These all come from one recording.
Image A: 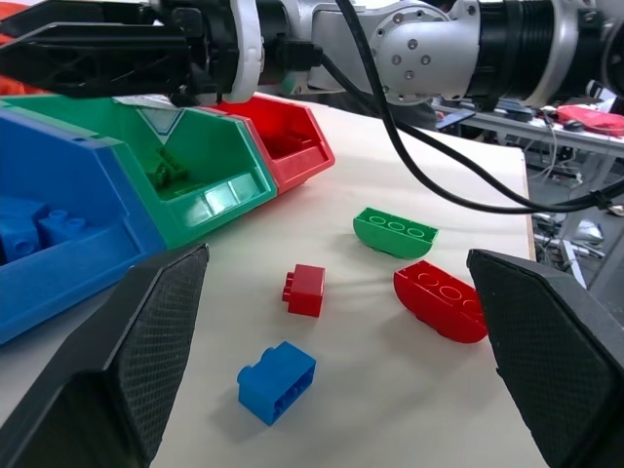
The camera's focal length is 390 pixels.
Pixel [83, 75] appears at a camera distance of 15.9 centimetres.
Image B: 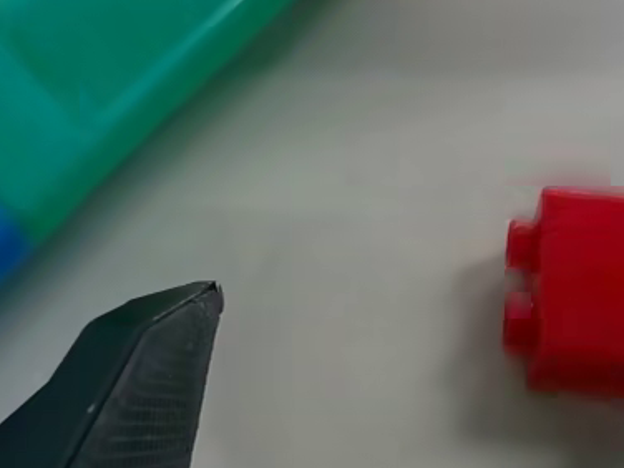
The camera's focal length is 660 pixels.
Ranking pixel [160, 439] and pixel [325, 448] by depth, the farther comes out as pixel [325, 448].
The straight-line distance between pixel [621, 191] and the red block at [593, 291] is 3.6 centimetres.
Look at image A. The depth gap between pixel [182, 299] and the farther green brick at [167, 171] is 24.7 centimetres.
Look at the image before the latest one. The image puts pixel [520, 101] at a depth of 23.7 centimetres.
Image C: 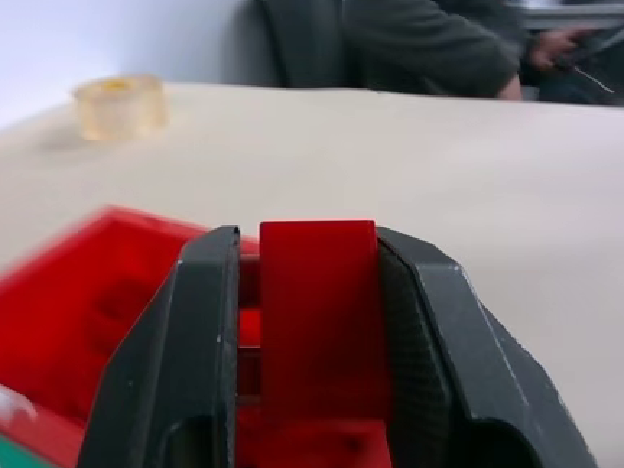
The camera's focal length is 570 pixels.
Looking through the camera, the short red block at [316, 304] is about 8.8 centimetres away.
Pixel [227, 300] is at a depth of 7.1 centimetres.
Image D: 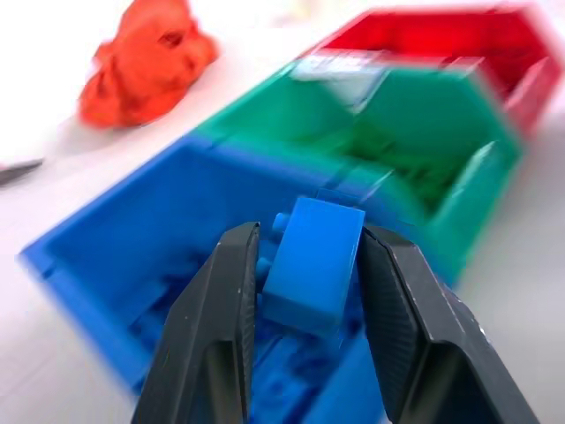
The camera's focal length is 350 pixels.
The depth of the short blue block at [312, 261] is 8.5 centimetres.
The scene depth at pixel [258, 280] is 8.6 centimetres.
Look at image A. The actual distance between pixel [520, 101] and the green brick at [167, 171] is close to 27.4 centimetres.
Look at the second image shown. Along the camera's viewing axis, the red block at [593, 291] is 9.7 centimetres out.
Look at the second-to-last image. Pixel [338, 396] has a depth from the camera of 8.4 centimetres.
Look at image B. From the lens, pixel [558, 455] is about 9.9 centimetres away.
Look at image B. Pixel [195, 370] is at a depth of 9.1 centimetres.
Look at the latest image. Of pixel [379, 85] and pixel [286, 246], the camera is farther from pixel [379, 85].
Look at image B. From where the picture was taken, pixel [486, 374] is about 10.9 centimetres away.
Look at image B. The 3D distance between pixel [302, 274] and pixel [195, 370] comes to 4.0 centimetres.
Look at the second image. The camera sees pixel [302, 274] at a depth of 12.7 centimetres.
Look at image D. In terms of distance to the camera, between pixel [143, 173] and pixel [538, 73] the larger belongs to pixel [538, 73].
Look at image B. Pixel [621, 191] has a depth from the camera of 12.4 centimetres.
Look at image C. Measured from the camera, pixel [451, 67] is 89.0 centimetres away.
